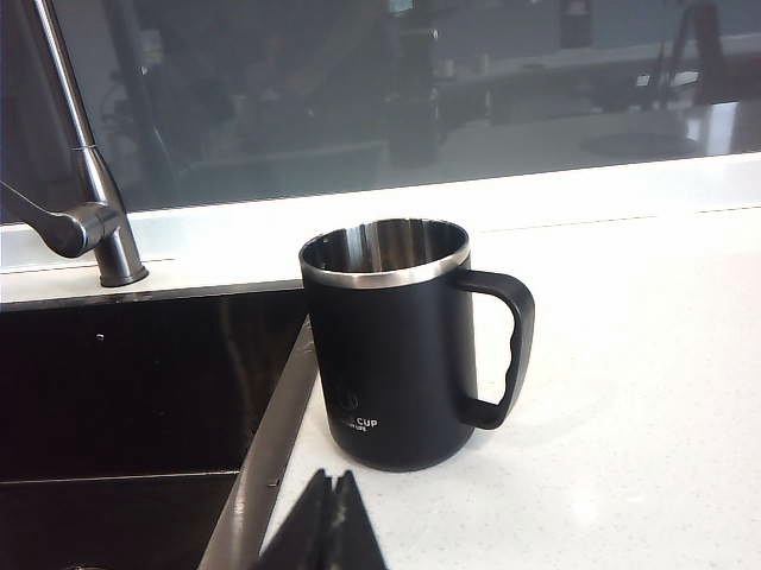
Operator: How wide is the mug from the gripper's point of view, in centimeters? Use a full sentence.
Robot: The mug is roughly 10.5 cm across.
Operator: Which has the lower depth value, the mug or the sink? Use a full sentence.
Robot: Looking at the mug and the sink, the camera sits closer to the mug.
